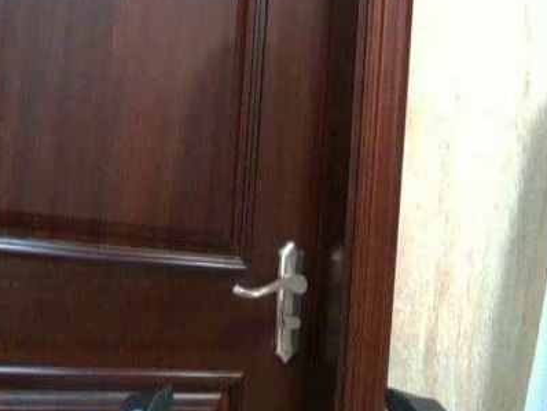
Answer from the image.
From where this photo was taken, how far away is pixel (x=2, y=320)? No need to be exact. 60 centimetres
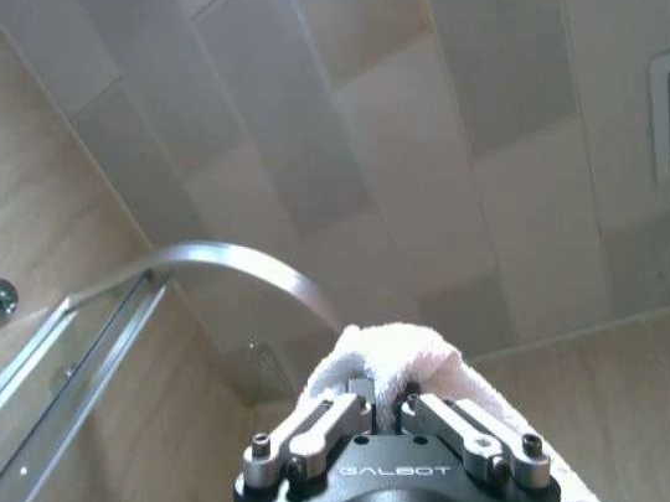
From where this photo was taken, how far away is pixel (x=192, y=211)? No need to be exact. 153 centimetres
